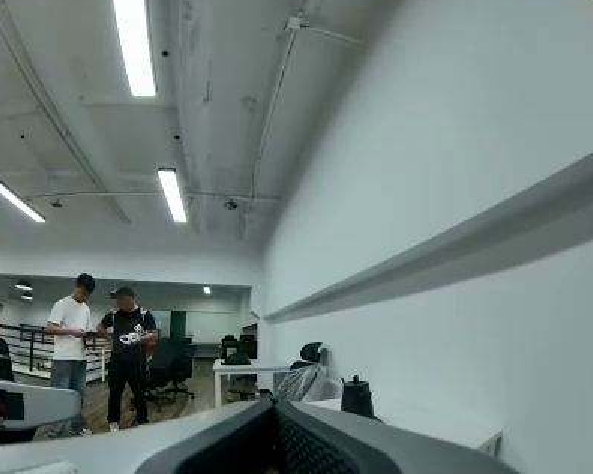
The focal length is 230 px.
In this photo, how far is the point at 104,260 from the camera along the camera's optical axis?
3.783 m

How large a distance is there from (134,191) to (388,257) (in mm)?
3866

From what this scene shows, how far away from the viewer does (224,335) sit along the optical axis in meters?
5.013

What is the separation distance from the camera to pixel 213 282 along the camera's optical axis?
169.60 inches

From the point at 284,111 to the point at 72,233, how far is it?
4908 millimetres

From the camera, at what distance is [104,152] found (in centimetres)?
258.9

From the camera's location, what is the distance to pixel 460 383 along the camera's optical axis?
68.9 cm

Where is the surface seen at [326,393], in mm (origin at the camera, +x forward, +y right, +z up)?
(1661, 285, -1345)

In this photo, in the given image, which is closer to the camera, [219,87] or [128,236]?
[219,87]

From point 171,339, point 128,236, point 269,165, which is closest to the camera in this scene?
point 269,165

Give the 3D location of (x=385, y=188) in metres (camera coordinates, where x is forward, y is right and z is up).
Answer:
(1.171, 0.457, 0.263)

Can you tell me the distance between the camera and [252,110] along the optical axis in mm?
2348

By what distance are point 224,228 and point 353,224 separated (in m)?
3.596

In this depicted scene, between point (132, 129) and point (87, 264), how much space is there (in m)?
3.176

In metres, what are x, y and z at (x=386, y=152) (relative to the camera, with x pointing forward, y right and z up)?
(1.186, 0.474, 0.461)

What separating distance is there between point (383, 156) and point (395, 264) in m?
0.582

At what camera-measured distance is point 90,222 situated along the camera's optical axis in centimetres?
387.3

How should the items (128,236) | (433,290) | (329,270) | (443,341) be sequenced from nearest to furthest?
(443,341) < (433,290) < (329,270) < (128,236)

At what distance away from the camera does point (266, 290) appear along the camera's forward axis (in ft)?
13.008

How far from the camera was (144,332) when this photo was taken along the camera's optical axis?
1963 millimetres

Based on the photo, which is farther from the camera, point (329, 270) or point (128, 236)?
point (128, 236)

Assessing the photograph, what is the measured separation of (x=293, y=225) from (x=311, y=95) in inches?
54.17

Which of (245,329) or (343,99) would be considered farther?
(245,329)
